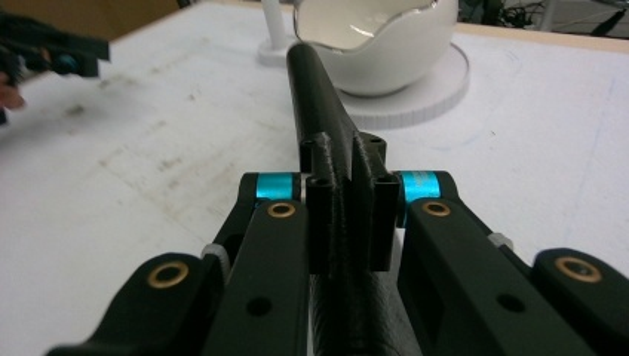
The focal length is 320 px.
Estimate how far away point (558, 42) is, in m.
0.33
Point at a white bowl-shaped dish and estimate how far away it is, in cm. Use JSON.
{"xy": [379, 40], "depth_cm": 22.4}
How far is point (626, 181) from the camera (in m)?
0.20
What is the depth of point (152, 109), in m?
0.37
